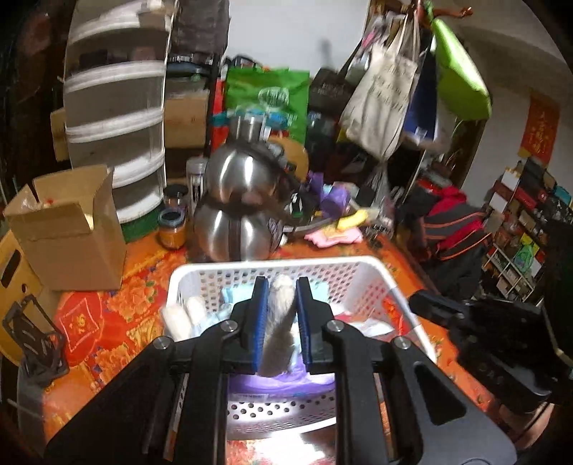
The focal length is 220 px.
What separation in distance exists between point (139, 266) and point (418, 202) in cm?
96.4

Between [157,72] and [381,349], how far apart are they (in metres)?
0.492

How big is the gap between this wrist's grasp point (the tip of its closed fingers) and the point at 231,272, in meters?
0.158

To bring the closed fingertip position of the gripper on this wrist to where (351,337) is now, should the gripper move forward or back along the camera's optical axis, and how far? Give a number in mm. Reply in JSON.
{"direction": "back", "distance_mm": 59}

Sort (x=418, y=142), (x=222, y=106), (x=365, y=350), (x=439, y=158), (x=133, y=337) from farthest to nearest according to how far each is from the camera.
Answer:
(x=439, y=158) > (x=222, y=106) > (x=418, y=142) > (x=133, y=337) > (x=365, y=350)

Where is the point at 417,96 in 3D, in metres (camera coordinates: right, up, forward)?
(0.444, 0.418, 0.517)

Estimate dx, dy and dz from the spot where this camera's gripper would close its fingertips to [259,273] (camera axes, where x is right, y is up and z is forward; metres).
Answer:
(-0.028, -0.029, 0.155)

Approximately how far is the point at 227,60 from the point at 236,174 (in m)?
0.961

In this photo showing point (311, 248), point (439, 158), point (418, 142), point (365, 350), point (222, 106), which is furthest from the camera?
point (439, 158)

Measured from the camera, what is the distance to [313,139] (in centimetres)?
100.3

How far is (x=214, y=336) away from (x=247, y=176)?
0.827ft

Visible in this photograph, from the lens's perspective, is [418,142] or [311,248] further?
[418,142]

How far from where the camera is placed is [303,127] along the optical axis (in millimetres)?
933

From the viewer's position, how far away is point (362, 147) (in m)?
0.715

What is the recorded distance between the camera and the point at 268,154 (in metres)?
0.309

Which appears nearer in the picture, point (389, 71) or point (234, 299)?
point (234, 299)

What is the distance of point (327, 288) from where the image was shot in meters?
0.332

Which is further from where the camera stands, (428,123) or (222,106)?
(222,106)

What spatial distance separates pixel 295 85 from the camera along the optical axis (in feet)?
2.589

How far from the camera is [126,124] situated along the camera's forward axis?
28.8 cm

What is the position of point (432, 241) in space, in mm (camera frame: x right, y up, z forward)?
(561, -60, 669)

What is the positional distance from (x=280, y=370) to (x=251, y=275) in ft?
0.552

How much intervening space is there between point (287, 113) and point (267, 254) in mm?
723

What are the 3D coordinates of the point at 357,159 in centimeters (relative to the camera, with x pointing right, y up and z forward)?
(34.3, 29.5, 91.1)

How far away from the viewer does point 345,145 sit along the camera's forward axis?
99.4 cm

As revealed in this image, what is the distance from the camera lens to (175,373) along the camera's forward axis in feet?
0.204

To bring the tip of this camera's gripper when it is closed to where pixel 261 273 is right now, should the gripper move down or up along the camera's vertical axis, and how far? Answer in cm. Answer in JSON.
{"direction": "down", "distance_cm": 2.9}
